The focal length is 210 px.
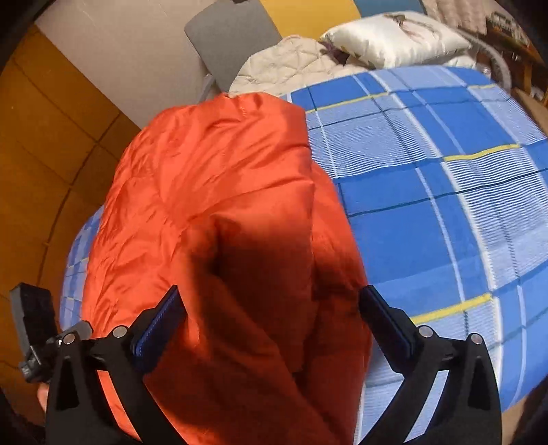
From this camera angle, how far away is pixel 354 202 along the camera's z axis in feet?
0.701

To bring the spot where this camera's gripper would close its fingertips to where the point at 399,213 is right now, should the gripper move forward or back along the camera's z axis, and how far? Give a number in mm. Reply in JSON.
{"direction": "forward", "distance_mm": 57}

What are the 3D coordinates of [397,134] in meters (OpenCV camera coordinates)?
(0.161, -0.124, 0.225)

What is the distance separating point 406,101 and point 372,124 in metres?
0.090

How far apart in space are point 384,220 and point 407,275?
6.0 centimetres

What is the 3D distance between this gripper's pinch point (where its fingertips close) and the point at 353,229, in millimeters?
112

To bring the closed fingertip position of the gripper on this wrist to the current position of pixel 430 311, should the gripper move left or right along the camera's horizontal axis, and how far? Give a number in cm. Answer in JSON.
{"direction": "right", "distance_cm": 13.2}

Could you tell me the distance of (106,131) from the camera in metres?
1.069

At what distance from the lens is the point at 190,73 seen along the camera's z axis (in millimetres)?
1050

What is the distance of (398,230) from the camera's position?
18.0 cm

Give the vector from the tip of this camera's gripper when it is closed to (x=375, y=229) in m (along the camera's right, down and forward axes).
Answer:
(0.097, -0.036, 0.062)

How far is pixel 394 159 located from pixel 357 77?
0.235m

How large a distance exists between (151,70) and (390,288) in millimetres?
1691

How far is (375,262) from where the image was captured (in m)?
0.178

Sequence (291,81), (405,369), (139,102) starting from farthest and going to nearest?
(139,102), (291,81), (405,369)

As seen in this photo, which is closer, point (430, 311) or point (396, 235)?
point (430, 311)

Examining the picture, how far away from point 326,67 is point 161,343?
0.862 m

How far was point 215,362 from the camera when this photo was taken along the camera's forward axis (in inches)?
3.05

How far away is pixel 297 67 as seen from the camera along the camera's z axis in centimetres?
61.9

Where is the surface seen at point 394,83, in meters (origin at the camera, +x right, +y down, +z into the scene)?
(0.215, -0.260, 0.266)

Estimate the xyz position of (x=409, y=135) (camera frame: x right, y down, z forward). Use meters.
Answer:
(0.177, -0.123, 0.216)

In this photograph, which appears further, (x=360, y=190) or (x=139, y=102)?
(x=139, y=102)

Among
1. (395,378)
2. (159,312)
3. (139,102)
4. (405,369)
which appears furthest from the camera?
(139,102)

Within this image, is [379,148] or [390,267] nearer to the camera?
[390,267]

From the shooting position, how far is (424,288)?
146 millimetres

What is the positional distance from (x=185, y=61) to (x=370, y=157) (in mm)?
1423

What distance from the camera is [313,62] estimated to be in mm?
605
